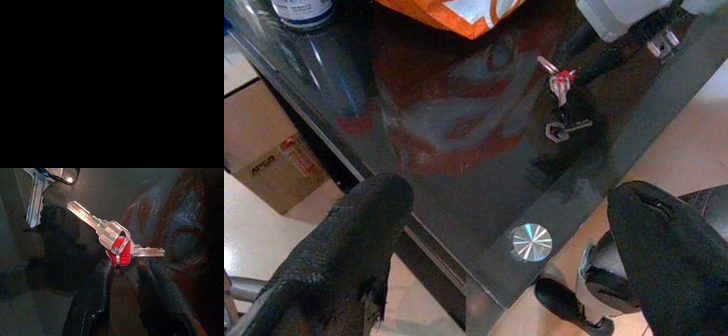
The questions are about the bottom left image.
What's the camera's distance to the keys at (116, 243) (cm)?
10.7 cm.
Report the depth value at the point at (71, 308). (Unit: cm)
6.2 cm.
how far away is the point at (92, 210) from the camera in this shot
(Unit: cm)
10.6 cm.
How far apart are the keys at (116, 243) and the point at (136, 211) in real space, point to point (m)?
0.033 m.
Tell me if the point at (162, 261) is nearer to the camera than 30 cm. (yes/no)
Yes.
